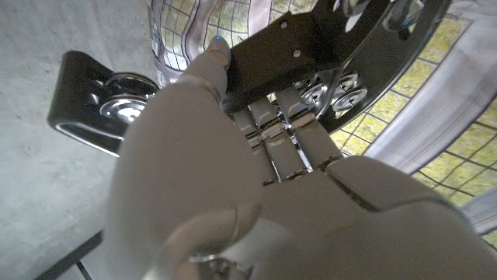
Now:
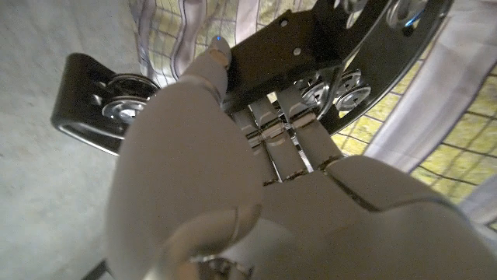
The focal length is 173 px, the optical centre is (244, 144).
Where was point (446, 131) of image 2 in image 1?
[450, 140]
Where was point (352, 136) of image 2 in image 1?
[355, 134]
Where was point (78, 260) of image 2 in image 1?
[87, 222]
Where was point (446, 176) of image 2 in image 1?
[445, 184]
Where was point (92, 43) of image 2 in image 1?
[106, 14]
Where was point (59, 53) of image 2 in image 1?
[74, 22]
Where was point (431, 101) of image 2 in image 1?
[440, 107]
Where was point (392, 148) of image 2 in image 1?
[394, 151]
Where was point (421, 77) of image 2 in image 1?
[433, 81]
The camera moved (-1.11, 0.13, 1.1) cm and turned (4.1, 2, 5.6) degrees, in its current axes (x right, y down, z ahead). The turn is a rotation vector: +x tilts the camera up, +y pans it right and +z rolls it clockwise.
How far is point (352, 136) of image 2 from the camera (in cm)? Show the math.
Match in image 1: (355, 134)
Lens distortion: small
Without the rotation = (355, 134) rotated by (-4.1, -2, -5.6) degrees = (345, 136)
Parallax in x = 345 - 352 = -7 px, too small to triangulate
Depth ≈ 49.9 cm
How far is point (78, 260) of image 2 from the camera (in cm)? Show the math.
Match in image 1: (87, 222)
Lens distortion: small, but non-square pixels can throw off triangulation
Depth ≈ 101.5 cm
